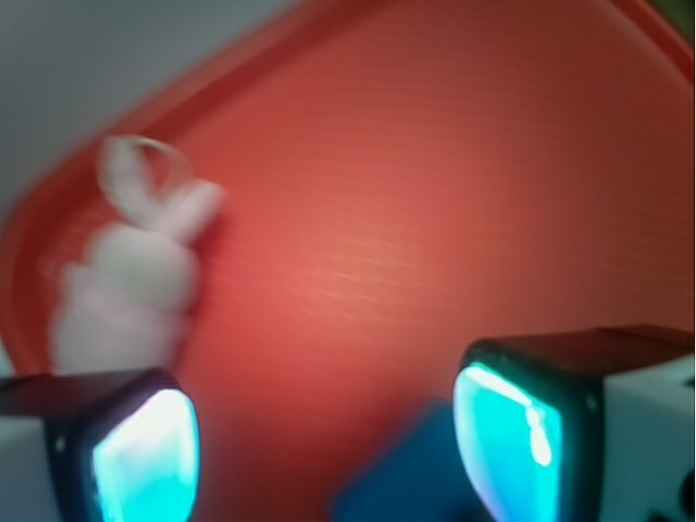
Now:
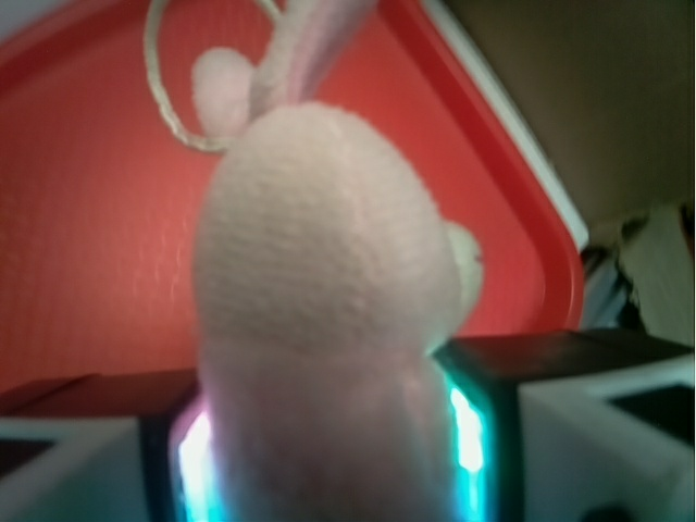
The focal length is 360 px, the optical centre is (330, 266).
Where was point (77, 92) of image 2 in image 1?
[396, 46]
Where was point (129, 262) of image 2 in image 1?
[454, 182]
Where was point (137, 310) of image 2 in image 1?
[464, 224]
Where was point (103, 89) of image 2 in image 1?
[417, 43]
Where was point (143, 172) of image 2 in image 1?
[457, 107]
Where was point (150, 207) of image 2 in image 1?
[467, 135]
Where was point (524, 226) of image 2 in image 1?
out of view
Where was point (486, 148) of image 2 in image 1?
out of view
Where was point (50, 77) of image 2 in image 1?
[372, 35]
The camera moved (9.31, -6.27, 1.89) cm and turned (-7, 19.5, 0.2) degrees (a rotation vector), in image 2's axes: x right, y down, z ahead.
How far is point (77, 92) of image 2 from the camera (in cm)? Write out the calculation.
Match in image 1: (396, 46)
Lens distortion: too large to triangulate
Estimated depth ≈ 16.1 cm
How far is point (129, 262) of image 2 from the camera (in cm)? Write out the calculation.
Match in image 1: (454, 182)
Lens distortion: small
Without the rotation = (454, 182) rotated by (7, -19.5, -0.2) degrees = (328, 140)
Shift in x = 328 − 129 = 199 px
Pixels from centre = 328 − 330 = -2 px
Depth = (focal length × move right − pixels from centre × move ahead) / shift = (360 × 9.31 − (-2) × 1.89) / 199 = (3351.6 − (-3.78)) / 199 = 3355.38 / 199 = 16.9 cm
